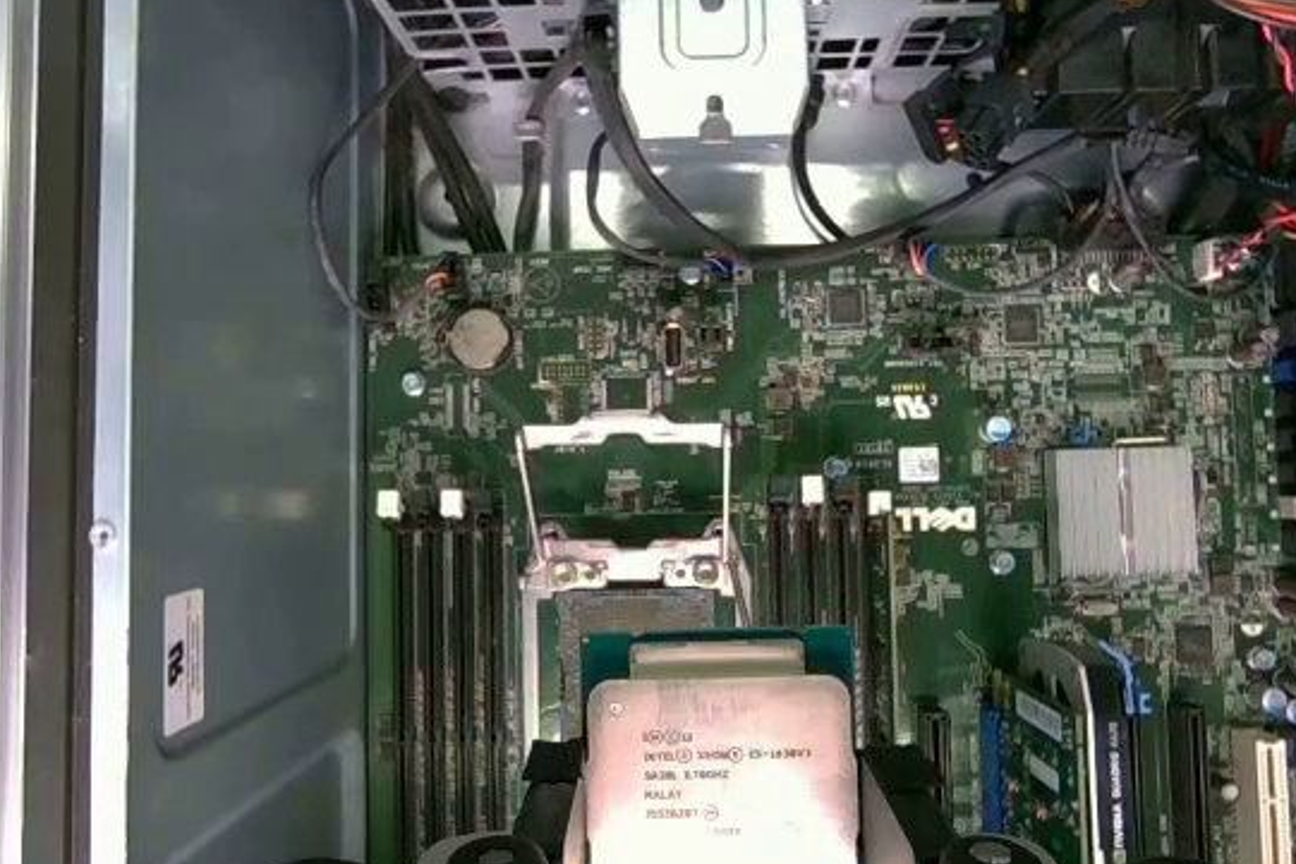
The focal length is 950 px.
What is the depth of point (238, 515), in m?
0.236
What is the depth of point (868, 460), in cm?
31.5
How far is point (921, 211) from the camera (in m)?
0.333
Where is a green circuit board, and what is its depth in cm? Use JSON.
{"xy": [897, 396], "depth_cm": 31.6}
